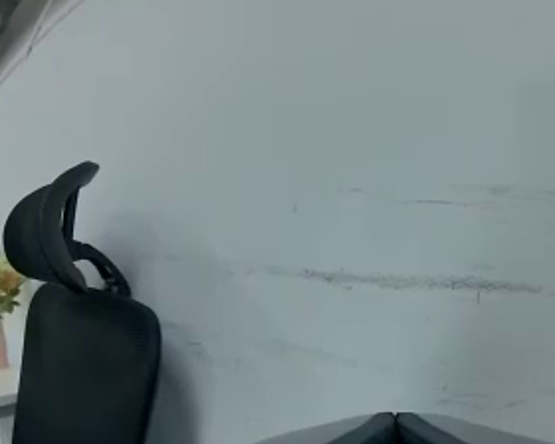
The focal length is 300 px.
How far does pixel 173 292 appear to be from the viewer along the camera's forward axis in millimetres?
468

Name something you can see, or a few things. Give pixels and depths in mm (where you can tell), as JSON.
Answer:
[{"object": "black office chair", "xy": [86, 375]}, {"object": "big white wall", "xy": [441, 137], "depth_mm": 315}]

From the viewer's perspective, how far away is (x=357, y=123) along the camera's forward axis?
37.4 cm

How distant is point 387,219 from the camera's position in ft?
1.07

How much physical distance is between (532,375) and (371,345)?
18.4 centimetres

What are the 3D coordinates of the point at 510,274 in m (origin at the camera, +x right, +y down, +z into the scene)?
(0.237, 0.050, 0.241)

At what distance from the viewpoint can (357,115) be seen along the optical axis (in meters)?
0.38

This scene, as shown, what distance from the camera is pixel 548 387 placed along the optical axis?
0.19 metres

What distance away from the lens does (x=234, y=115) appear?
0.48 m

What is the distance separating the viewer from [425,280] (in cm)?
28.8

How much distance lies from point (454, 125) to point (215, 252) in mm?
356

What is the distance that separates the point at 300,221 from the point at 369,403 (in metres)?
0.23

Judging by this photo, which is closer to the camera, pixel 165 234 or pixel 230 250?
pixel 230 250

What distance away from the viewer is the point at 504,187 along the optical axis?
0.867ft

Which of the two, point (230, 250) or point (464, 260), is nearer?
point (464, 260)

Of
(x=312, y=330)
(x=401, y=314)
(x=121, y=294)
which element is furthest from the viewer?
(x=121, y=294)

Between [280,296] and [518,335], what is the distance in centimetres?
28.4

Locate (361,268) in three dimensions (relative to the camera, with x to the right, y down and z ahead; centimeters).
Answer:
(9.3, 5.2, 32.8)
